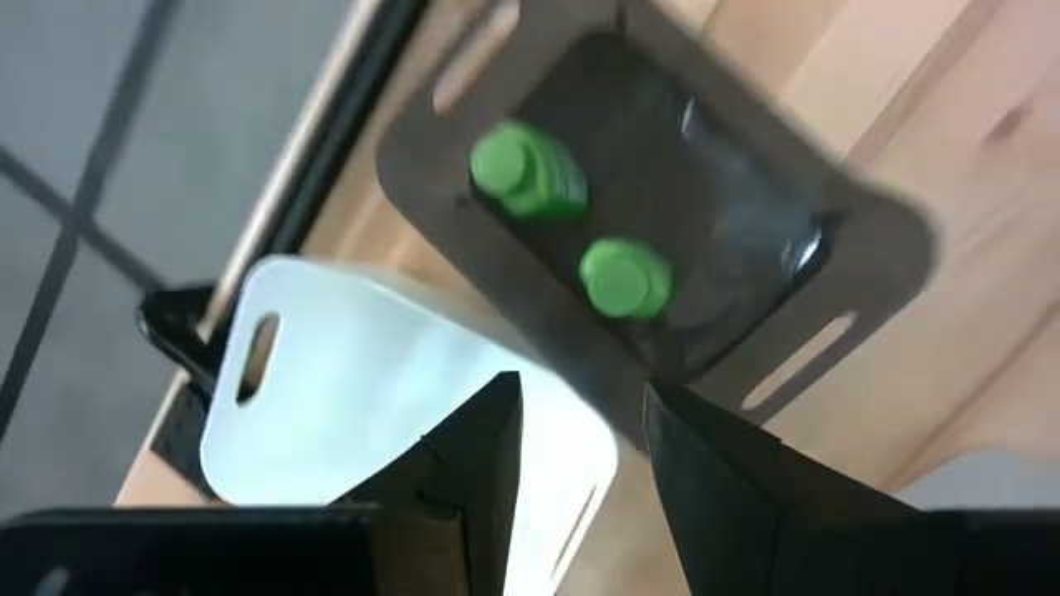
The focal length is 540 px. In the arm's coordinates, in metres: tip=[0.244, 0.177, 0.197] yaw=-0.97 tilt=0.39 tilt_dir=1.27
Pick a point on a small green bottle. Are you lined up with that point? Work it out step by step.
Small green bottle: pixel (527, 174)
Where the gripper would land: (641, 320)
Gap right in the image ~ -0.036 m
Gap up in the image ~ 0.063 m
Image right, in the arm's axes = (cos(yaw), sin(yaw)) = (cos(-0.97), sin(-0.97)) = (0.565, -0.825)
Image up, in the arm's axes = (-sin(yaw), cos(yaw)) = (0.825, 0.565)
Move = gap right * image right + gap up * image up = -0.036 * (0.565, -0.825) + 0.063 * (0.825, 0.565) = (0.032, 0.065) m
Goal = tip + move = (0.244, 0.177) + (0.032, 0.065) = (0.276, 0.242) m
Length of the move = sqrt(0.032**2 + 0.065**2) = 0.072 m
Lined up (within 0.02 m)? 0.072 >= 0.02, so no
